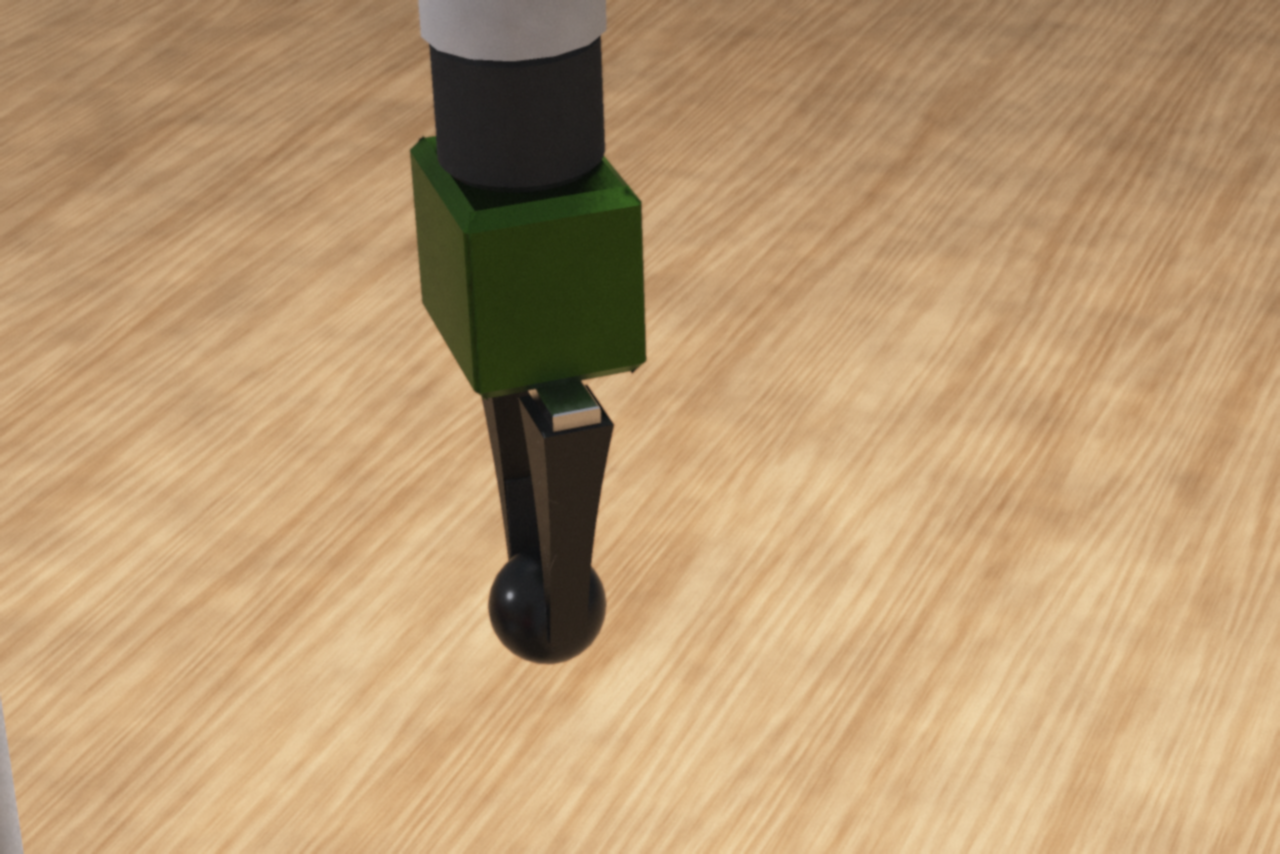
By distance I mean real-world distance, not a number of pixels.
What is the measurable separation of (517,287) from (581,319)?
0.02 meters

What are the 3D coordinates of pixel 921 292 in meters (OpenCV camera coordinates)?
(0.159, -0.076, 1.442)

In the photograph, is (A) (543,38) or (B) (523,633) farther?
(B) (523,633)

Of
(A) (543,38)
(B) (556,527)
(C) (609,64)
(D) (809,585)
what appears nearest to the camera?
(A) (543,38)

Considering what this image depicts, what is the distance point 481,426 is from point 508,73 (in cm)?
58.3

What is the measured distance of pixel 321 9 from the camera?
73.32 inches

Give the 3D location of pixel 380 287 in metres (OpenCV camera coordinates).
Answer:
(-0.148, -0.079, 1.450)

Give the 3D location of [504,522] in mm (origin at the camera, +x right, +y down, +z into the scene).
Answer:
(-46, 32, 865)

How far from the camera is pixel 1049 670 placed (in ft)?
3.64

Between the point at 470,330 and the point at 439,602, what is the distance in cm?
41.7

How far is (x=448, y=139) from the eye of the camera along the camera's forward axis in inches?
29.70

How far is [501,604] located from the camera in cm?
84.2

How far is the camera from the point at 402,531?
121.4cm

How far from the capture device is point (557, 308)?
30.05 inches

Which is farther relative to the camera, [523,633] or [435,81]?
[523,633]

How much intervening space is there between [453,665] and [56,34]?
0.87 meters

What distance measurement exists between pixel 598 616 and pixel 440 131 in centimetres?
18.0

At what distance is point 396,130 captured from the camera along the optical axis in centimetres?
165.7

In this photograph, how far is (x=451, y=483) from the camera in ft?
4.12

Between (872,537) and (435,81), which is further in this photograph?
(872,537)

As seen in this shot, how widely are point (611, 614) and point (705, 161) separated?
52.7 centimetres

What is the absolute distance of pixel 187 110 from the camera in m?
1.69

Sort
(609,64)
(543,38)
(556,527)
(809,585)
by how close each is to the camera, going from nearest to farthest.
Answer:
(543,38) → (556,527) → (809,585) → (609,64)
